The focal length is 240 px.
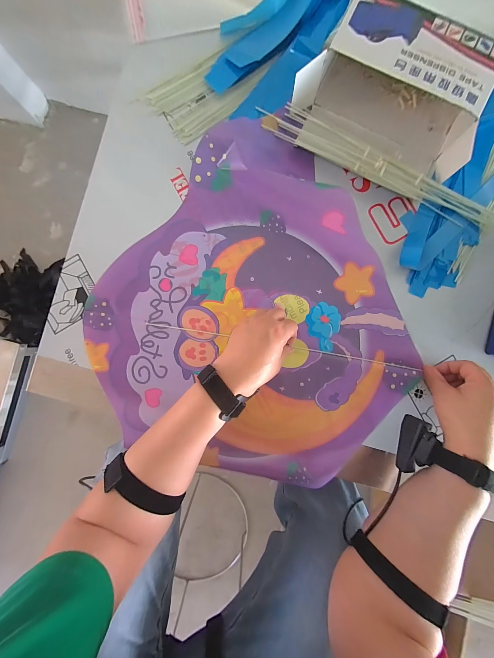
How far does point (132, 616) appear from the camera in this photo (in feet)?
1.001

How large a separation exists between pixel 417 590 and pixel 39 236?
48.22 inches

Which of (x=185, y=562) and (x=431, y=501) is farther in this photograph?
(x=185, y=562)

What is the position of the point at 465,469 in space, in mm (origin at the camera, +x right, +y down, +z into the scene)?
(245, 158, 271)

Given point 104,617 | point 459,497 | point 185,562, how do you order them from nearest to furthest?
point 104,617 < point 459,497 < point 185,562

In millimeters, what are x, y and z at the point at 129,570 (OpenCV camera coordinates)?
(-116, 238, 239)

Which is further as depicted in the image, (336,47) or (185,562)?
(185,562)

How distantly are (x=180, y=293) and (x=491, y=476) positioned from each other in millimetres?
444

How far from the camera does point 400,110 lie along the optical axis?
1.227ft

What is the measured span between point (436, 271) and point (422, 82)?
23.9 cm

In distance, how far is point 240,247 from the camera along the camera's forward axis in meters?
0.376

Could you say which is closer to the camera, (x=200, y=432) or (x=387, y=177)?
(x=200, y=432)

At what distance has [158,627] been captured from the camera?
0.349 meters

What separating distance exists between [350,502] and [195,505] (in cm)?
60.5

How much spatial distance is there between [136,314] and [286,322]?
0.231m

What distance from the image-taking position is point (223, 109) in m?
0.377

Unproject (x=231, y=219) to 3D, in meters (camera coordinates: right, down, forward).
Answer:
(-0.024, -0.172, 0.379)

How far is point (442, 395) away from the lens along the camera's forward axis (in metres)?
0.316

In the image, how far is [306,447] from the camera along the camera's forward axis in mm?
358

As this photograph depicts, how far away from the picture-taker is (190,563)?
0.767 meters

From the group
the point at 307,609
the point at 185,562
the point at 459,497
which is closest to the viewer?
the point at 459,497

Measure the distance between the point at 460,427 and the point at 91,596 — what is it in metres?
0.396

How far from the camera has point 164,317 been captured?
374 millimetres
